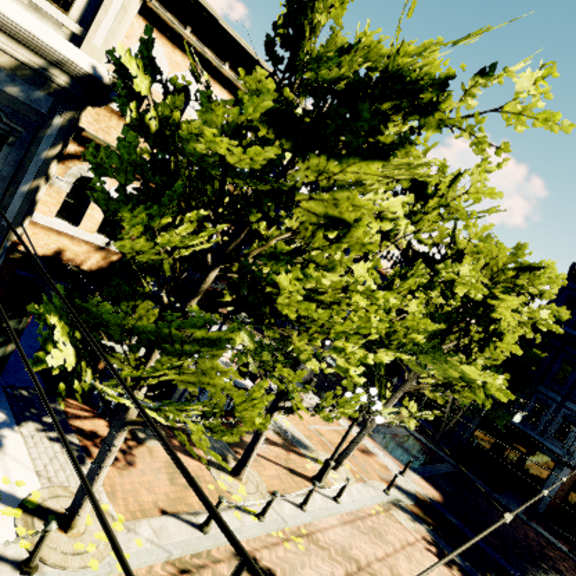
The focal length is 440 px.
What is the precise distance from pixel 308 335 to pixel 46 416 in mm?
7414

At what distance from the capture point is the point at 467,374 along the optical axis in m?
14.0

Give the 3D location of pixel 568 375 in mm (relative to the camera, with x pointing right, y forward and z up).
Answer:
(17412, 29417, -5428)

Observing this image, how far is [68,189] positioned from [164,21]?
3947mm

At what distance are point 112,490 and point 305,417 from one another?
1196cm

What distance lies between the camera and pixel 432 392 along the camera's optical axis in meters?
15.8

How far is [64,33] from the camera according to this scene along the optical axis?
7.43m

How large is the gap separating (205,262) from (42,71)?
14.5 ft

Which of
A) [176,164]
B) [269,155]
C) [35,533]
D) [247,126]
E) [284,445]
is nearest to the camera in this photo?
[269,155]

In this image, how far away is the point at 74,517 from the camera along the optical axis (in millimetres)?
7643

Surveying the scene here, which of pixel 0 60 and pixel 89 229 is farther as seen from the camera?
pixel 89 229

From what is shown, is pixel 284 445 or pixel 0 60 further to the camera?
pixel 284 445

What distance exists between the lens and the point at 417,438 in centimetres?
2835

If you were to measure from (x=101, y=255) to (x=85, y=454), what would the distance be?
4521 mm

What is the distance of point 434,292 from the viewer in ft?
38.3

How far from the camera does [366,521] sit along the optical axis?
14.8 m

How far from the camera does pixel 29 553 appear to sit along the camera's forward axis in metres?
6.96

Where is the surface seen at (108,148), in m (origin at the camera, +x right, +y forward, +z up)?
(-2.42, 5.71, 1.87)

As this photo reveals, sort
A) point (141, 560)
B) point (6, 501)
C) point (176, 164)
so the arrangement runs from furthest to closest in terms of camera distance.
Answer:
point (141, 560) > point (6, 501) > point (176, 164)

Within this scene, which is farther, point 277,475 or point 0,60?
point 277,475

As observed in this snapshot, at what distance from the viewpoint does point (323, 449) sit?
18041 mm

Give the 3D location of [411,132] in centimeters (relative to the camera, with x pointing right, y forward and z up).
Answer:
(155, 567, 199)

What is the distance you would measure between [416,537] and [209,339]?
13.2 m
